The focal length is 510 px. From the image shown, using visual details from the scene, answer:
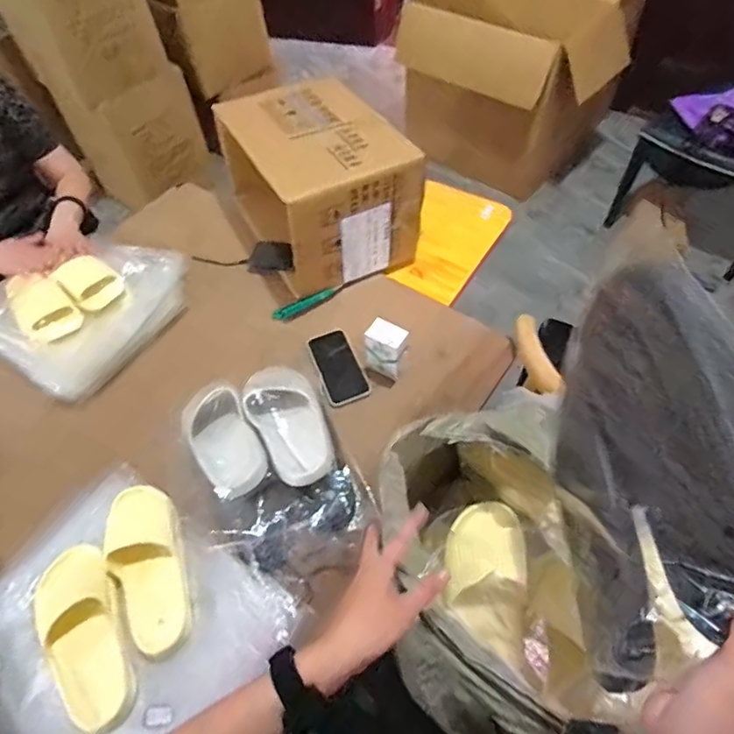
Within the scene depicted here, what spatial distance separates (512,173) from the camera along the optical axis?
2018mm

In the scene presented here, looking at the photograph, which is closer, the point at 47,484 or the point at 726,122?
the point at 47,484

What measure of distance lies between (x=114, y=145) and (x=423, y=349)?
5.227ft

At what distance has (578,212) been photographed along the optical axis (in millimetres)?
2026

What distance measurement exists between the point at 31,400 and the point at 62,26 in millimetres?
1368

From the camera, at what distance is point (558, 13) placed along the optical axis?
1.804m

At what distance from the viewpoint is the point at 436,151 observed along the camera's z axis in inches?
82.53

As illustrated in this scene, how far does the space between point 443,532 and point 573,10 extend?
6.351ft

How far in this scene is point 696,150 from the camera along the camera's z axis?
5.012 feet

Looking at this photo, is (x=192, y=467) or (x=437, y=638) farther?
(x=192, y=467)

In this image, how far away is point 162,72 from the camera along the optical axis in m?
1.804

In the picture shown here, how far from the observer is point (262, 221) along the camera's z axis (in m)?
1.230

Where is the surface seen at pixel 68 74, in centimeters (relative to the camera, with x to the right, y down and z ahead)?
(-98.8, -96.7, 167.2)

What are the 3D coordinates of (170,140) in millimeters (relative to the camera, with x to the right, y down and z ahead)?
(-772, -889, 1983)

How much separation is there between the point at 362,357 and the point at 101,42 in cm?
152.1

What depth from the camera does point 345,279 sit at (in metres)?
1.017

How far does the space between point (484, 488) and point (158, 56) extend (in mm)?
1831

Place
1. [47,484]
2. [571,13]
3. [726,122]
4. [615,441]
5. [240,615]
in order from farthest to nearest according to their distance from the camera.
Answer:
[571,13] → [726,122] → [47,484] → [240,615] → [615,441]

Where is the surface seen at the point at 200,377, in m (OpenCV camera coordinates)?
(-0.357, 0.022, 1.081)

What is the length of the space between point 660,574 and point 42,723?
749 millimetres

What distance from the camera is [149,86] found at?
1790 millimetres

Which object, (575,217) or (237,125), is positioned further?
(575,217)

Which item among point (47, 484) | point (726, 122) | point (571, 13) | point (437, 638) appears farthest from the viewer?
point (571, 13)
